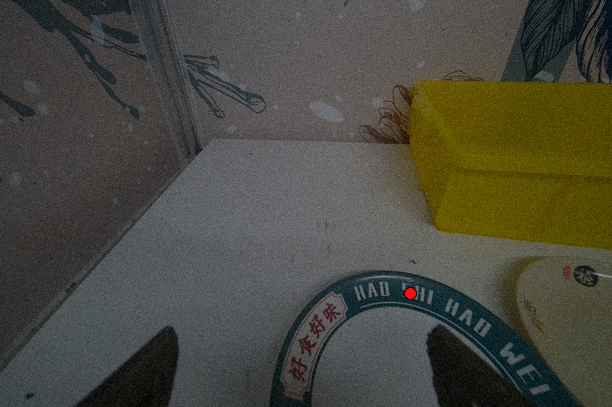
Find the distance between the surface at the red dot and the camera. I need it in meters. 0.214 m
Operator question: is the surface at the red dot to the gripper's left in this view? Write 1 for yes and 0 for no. 0
